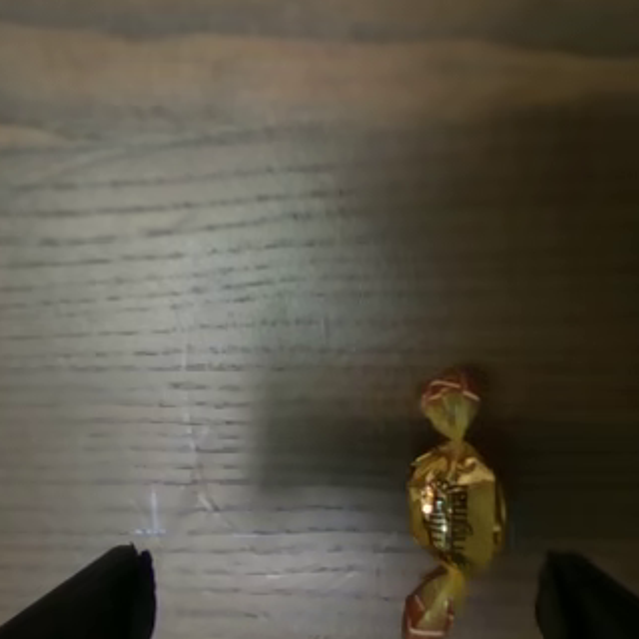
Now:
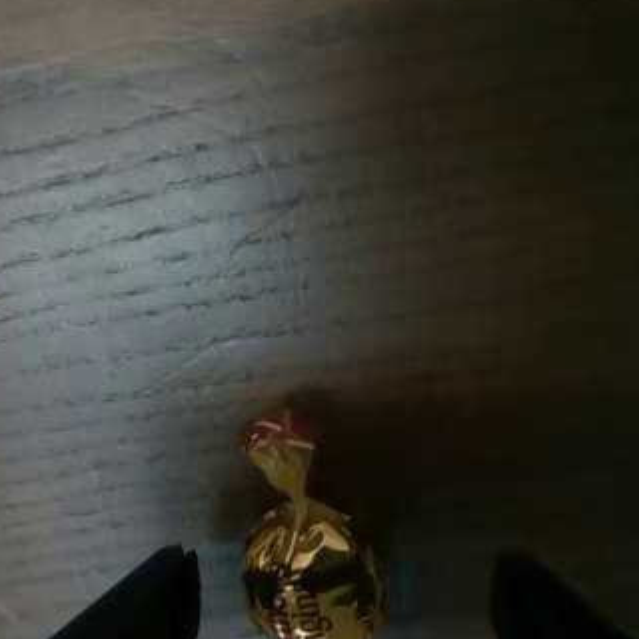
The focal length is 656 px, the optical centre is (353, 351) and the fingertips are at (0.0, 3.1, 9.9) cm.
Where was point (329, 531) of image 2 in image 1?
[479, 464]
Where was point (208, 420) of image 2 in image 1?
[390, 377]
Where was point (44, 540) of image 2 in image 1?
[248, 451]
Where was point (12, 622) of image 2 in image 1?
[208, 511]
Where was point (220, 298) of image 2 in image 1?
[416, 291]
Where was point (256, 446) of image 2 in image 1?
[429, 399]
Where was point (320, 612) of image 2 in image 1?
[467, 520]
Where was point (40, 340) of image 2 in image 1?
[281, 302]
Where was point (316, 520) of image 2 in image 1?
[469, 455]
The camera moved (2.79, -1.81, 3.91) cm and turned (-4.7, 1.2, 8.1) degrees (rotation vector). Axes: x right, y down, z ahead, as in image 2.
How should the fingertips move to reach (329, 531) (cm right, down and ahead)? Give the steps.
In image 1: (479, 464)
Lens distortion: small
Corrected for the turn = (479, 464) rotated by (4.7, -1.2, -8.1) degrees = (474, 392)
Parallax in x = 474 − 329 = 145 px
Pixels from centre = 474 − 353 = 121 px
Depth = (focal length × move right − pixels from centre × move ahead) ÷ parallax = (656 × 2.79 − 121 × 3.91) ÷ 145 = (1830.24 − 473.11) ÷ 145 = 1357.13 ÷ 145 = 9.4 cm
Right of the camera = (x − centre x) × depth ÷ focal length = (329 − 353) × 9.4 ÷ 656 = -0.3 cm
Down from the camera = (y − centre y) × depth ÷ focal length = (531 − 351) × 9.4 ÷ 656 = 2.6 cm
Offset = (right, down, depth) − fingertips = (-0.3, 2.6, 9.4) − (0.0, 3.1, 9.9) = (-0.3, -0.5, -0.5) cm
Would closing now pinch that exact spot? yes
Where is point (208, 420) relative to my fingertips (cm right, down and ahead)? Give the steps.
In image 1: (390, 377)
Lens distortion: small
Corrected for the turn = (390, 377) rotated by (4.7, -1.2, -8.1) degrees = (376, 319)
Parallax in x = 376 − 208 = 168 px
Pixels from centre = 376 − 353 = 23 px
Depth = (focal length × move right − pixels from centre × move ahead) ÷ parallax = (656 × 2.79 − 23 × 3.91) ÷ 168 = (1830.24 − 89.93) ÷ 168 = 1740.31 ÷ 168 = 10.4 cm
Right of the camera = (x − centre x) × depth ÷ focal length = (208 − 353) × 10.4 ÷ 656 = -2.3 cm
Down from the camera = (y − centre y) × depth ÷ focal length = (420 − 351) × 10.4 ÷ 656 = 1.1 cm
Offset = (right, down, depth) − fingertips = (-2.3, 1.1, 10.4) − (0.0, 3.1, 9.9) = (-2.3, -2.0, 0.5) cm
Would closing now pinch that exact spot? maybe
